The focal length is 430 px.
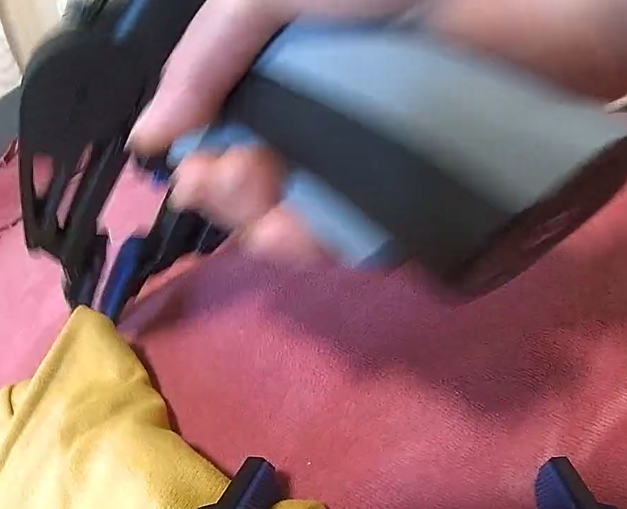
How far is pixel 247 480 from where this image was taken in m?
0.10

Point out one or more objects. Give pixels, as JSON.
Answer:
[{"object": "pink blanket", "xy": [616, 435]}]

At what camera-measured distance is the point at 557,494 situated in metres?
0.08

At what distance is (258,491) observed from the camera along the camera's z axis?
10.0 cm

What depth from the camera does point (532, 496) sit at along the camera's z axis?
9.4 centimetres
